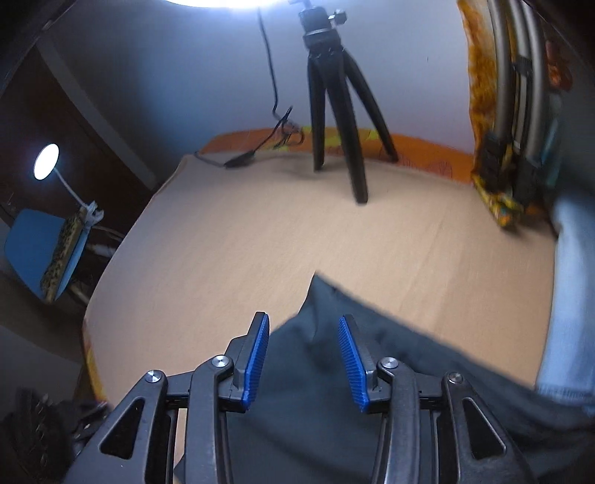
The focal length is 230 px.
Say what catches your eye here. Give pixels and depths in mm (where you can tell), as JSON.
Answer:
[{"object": "pale blue garment", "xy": [568, 290]}, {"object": "desk lamp", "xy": [46, 167]}, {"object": "pants", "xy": [319, 334], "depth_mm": 186}, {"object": "tripod", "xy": [344, 113], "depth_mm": 181}]

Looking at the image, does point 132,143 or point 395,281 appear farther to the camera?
point 132,143

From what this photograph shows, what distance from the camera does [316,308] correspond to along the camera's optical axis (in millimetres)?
200

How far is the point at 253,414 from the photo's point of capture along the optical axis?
0.533ft

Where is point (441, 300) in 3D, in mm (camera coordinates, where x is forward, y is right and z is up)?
(160, 118, -38)

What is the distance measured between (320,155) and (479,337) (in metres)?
0.26

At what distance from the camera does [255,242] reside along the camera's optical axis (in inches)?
10.64

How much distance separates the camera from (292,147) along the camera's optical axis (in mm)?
342

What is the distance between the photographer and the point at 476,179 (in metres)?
0.20

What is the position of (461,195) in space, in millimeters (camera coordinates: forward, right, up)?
(196, 175, 63)

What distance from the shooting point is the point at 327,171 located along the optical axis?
11.19 inches

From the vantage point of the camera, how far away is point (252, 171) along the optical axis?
0.35 metres

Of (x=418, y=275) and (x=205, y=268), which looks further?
(x=205, y=268)

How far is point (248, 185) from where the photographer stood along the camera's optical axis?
13.14 inches

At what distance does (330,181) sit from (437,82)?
0.630 ft

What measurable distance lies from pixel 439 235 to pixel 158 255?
1.309ft

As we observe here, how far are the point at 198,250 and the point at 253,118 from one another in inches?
12.08

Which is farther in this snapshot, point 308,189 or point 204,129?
point 204,129
